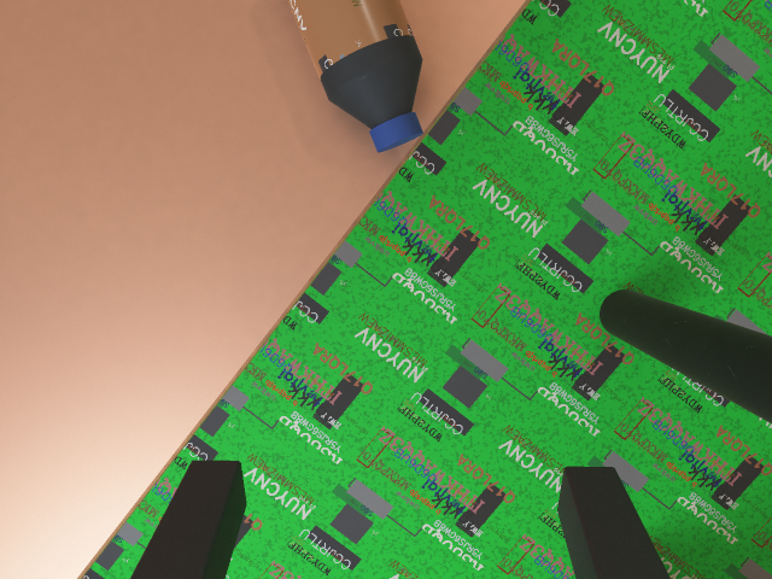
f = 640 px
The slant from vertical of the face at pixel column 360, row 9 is 80 degrees.
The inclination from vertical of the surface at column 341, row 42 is 69 degrees.
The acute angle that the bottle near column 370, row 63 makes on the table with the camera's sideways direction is 68 degrees.
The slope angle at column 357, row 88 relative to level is 43 degrees.
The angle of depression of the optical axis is 83 degrees.
